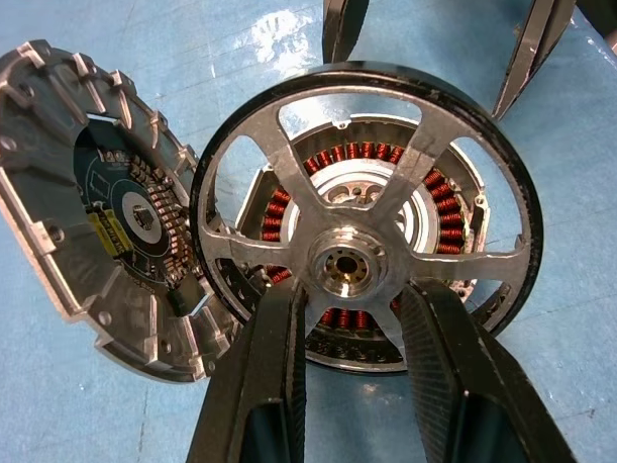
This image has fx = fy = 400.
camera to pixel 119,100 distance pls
4.9 inches
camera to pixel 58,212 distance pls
3.4 inches
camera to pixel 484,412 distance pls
2.4 inches
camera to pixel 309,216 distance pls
3.6 inches
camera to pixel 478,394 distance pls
2.4 inches
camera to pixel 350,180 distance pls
5.4 inches
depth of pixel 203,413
2.4 inches
